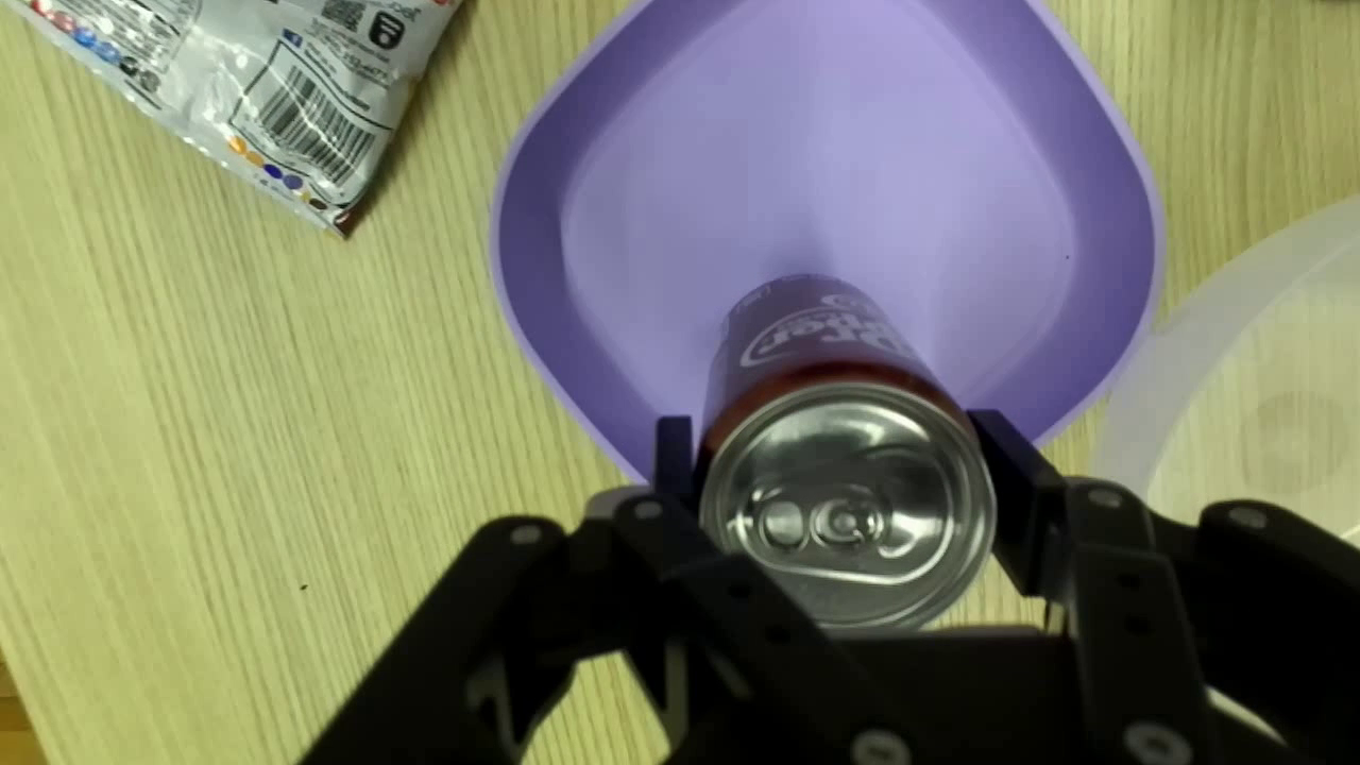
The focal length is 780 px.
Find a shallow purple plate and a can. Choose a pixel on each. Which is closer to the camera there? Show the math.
Shallow purple plate: at (876, 141), depth ≈ 25.6 cm
Can: at (847, 495), depth ≈ 14.3 cm
Depths: 14.3 < 25.6
Closer to the camera: can
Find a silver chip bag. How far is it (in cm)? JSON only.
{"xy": [276, 78], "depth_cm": 24.3}
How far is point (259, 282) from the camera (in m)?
0.279
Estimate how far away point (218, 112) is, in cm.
24.5
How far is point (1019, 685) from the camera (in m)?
0.085
